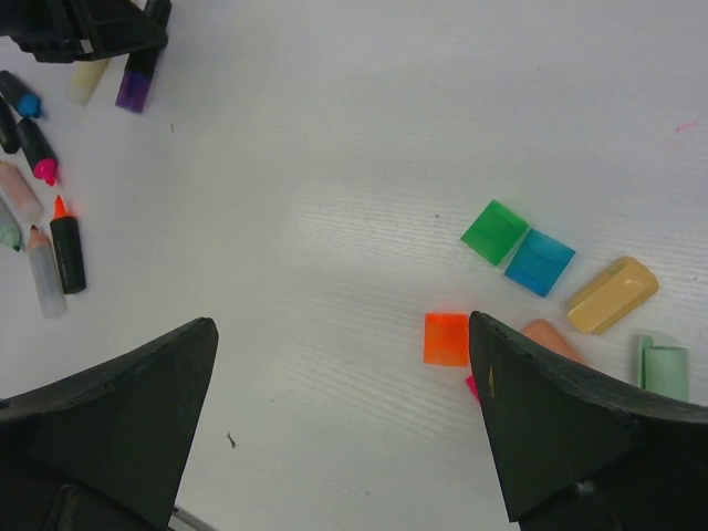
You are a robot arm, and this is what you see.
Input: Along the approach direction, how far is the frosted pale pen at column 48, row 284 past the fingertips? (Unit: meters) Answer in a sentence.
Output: Along the tool axis, the frosted pale pen at column 48, row 284 sits beyond the tool tip by 0.181 m.
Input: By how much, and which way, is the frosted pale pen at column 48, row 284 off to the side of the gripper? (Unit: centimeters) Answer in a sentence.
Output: The lateral shift required before the jaws line up with the frosted pale pen at column 48, row 284 is 29.7 cm to the left.
